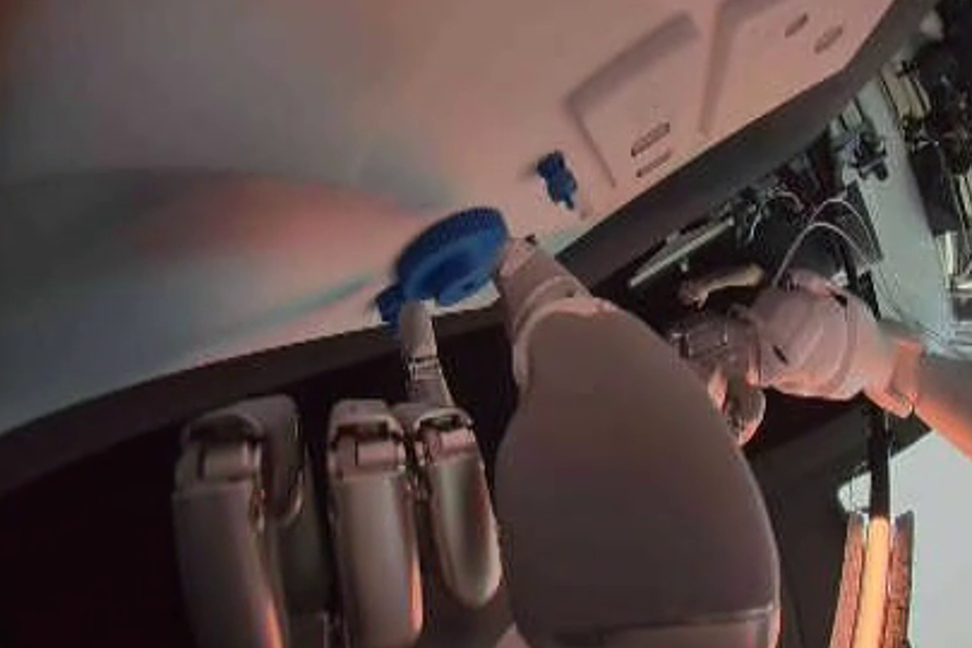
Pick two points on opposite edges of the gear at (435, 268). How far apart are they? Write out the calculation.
Real span ≈ 7.6 cm
Edges: (377, 298), (508, 233)
Apparent span = √((508 - 377)² + (298 - 233)²) = 146 px
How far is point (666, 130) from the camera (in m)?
0.138
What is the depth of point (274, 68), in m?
0.042
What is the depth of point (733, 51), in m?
0.090
